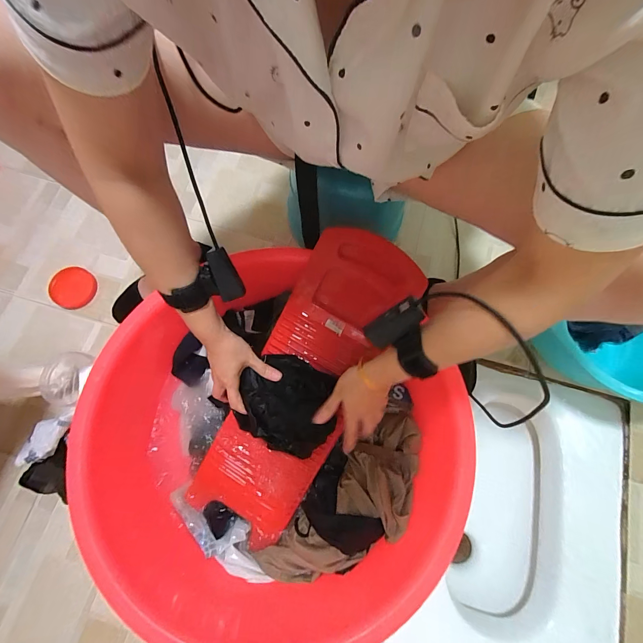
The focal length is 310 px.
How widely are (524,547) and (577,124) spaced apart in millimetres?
886

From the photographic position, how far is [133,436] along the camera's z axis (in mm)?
549

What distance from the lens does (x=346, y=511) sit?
0.504 m

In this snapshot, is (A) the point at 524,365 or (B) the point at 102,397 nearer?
(B) the point at 102,397

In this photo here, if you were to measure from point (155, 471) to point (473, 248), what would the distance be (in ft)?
2.714

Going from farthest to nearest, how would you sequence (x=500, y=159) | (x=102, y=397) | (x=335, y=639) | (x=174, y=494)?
1. (x=174, y=494)
2. (x=102, y=397)
3. (x=335, y=639)
4. (x=500, y=159)

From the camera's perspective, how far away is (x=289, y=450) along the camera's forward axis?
1.595ft

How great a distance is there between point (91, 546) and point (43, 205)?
784 millimetres

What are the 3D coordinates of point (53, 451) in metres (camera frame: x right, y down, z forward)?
(-0.507, 0.246, 0.594)

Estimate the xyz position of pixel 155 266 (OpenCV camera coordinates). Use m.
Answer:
(-0.193, -0.064, 0.364)

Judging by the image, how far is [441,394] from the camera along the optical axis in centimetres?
51.4

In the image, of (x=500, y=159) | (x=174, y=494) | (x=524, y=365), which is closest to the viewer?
(x=500, y=159)

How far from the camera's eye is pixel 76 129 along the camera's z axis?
27.0 cm

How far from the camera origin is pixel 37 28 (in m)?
0.199

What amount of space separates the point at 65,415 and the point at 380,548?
2.045ft

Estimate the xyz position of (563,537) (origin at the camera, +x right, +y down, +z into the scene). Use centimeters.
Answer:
(47.2, 42.1, 61.2)

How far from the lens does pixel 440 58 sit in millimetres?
206

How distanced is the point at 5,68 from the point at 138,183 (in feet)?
0.429

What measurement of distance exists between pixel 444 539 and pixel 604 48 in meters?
0.509

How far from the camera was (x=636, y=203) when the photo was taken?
183 millimetres

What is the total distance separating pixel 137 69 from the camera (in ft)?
0.775

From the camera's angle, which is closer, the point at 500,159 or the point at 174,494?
the point at 500,159

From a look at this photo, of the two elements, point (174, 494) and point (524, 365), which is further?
point (524, 365)
